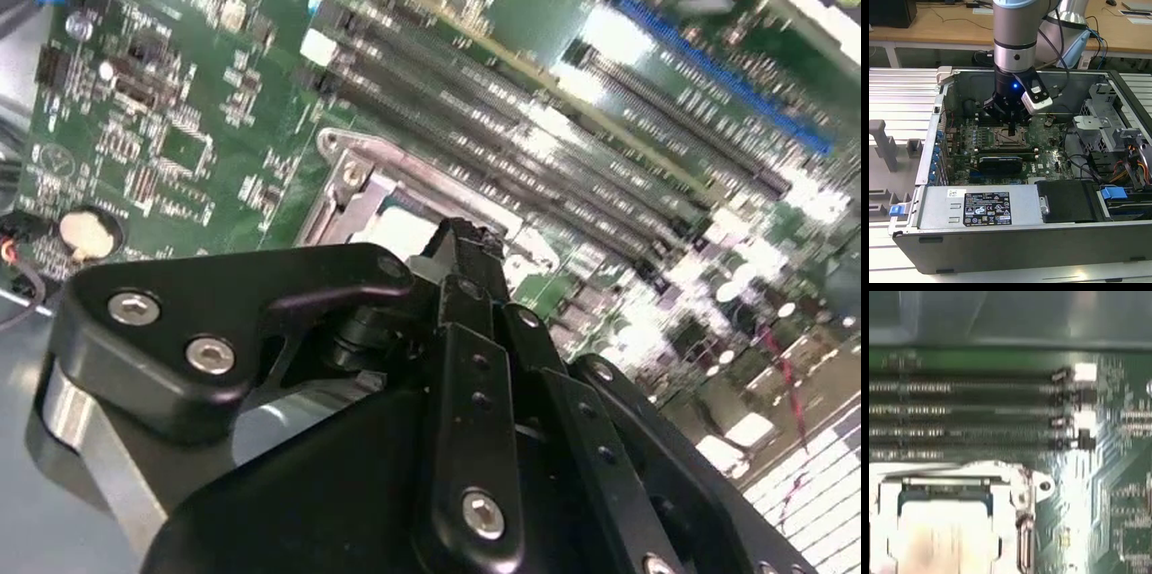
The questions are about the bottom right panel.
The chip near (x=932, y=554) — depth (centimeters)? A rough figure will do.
19 cm

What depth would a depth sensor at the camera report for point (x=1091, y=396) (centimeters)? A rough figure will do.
20 cm

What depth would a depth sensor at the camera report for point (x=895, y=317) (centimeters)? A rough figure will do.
18 cm

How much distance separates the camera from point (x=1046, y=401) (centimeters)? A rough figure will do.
21 cm

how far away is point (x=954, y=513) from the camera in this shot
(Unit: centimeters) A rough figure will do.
20 cm

